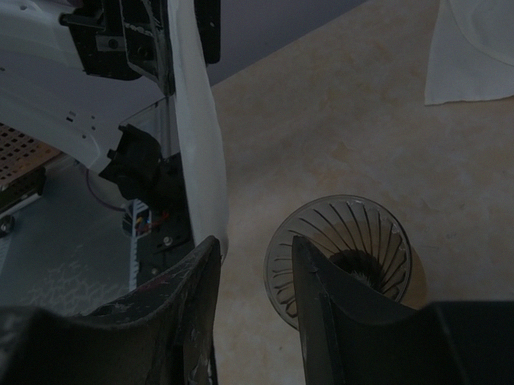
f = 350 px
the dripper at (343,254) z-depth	307 mm
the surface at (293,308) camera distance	252 mm
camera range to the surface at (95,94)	776 mm
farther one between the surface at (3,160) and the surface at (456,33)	the surface at (3,160)
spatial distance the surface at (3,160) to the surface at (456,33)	984 mm
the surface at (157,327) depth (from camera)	61 mm
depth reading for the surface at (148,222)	600 mm
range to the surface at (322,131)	541 mm
